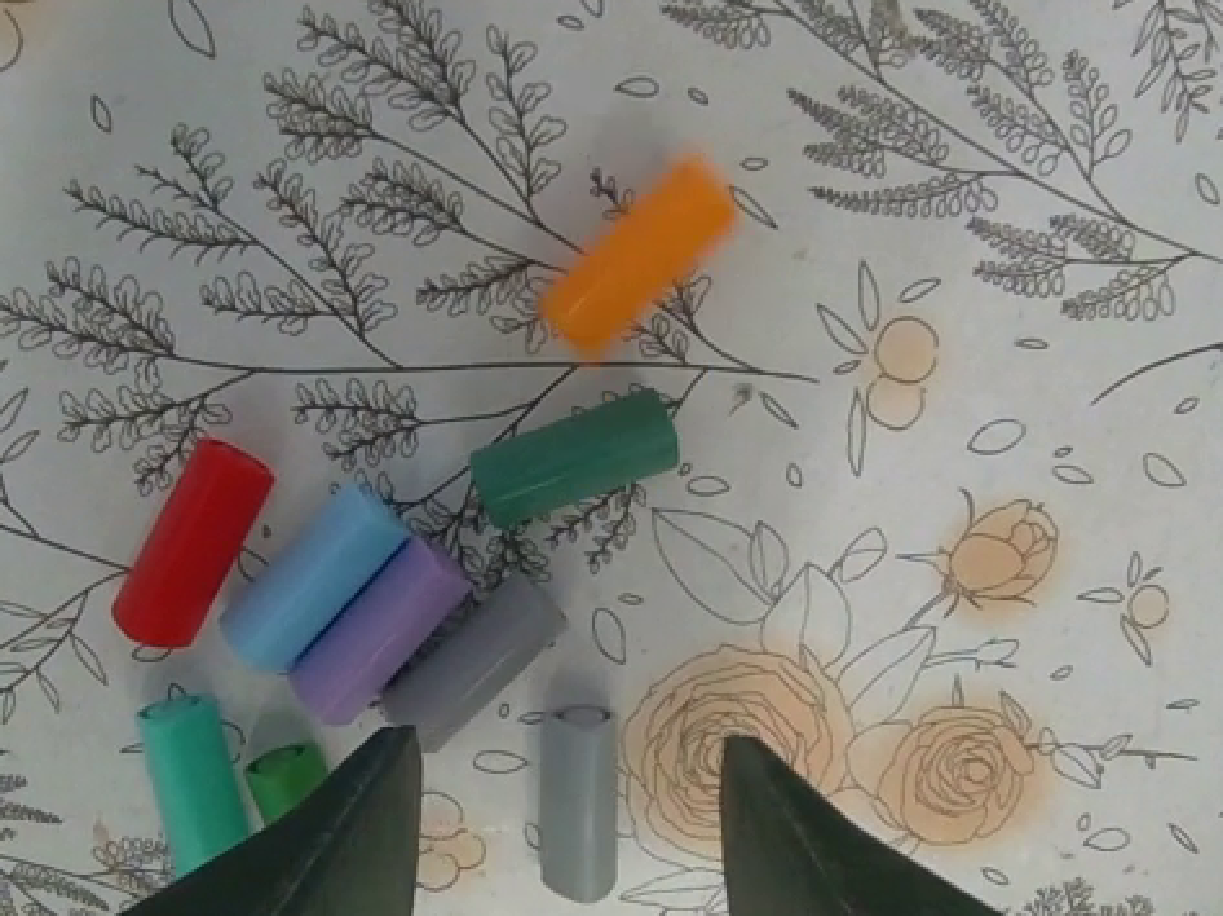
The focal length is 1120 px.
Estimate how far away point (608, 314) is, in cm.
16.3
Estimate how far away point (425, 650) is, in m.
0.176
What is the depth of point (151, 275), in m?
0.159
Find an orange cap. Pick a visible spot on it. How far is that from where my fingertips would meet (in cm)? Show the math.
Where the fingertips would meet: pixel (579, 761), depth: about 14.9 cm
Orange cap: pixel (647, 252), depth: about 16.1 cm
Ahead = object depth - fingertip depth = 16.1 - 14.9 = 1.2 cm
Right of the fingertips: about 1.0 cm
Down from the fingertips: about -7.2 cm
Distance = sqrt(ahead^2 + right^2 + down^2) = sqrt(1.2^2 + 1.0^2 + (-7.2)^2) = 7.4 cm
